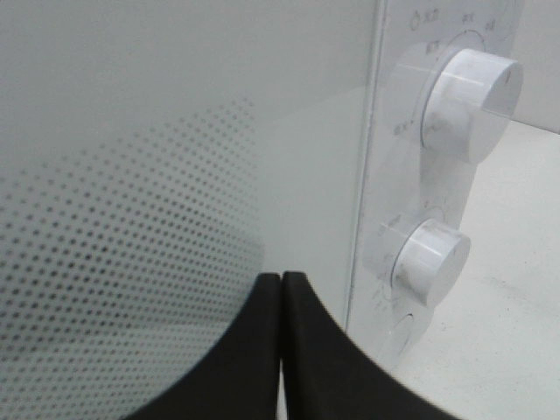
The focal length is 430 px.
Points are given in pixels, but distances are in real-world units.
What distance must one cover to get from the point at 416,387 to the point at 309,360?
0.703 feet

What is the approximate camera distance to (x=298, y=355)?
0.078 m

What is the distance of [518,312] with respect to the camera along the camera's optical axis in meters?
0.297

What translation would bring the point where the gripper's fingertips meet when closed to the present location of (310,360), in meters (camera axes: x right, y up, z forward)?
(0.006, 0.002, -0.045)

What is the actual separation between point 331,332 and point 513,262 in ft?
1.002

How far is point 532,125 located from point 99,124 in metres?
0.556

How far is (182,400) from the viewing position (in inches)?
2.49

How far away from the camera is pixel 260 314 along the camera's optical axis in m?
0.093

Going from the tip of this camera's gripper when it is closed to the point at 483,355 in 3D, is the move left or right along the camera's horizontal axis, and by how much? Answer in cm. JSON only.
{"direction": "right", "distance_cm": 12.8}

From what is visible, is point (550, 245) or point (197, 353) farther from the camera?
point (550, 245)

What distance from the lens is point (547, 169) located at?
1.451 ft

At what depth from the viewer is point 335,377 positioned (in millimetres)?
70

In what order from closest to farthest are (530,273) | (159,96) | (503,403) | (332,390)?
(332,390) < (159,96) < (503,403) < (530,273)

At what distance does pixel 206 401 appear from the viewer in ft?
0.207

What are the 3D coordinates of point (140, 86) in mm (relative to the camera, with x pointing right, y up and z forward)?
(-26, 20, 83)

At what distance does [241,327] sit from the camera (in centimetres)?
8.7

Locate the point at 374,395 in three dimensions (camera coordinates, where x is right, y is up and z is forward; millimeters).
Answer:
(14, -30, 65)

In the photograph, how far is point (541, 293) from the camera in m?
0.310

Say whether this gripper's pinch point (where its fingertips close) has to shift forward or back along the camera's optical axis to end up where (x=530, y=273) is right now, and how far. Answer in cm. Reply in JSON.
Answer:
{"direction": "forward", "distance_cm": 20.5}

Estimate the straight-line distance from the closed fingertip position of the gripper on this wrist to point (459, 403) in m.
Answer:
0.186

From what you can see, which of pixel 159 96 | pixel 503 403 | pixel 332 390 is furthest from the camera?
pixel 503 403

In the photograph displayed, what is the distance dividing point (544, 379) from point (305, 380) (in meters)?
0.255

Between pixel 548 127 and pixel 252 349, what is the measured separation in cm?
54.2

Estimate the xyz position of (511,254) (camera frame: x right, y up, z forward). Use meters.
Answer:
(0.184, -0.050, 0.344)

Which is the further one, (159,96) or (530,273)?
(530,273)

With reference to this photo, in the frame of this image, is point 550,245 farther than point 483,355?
Yes
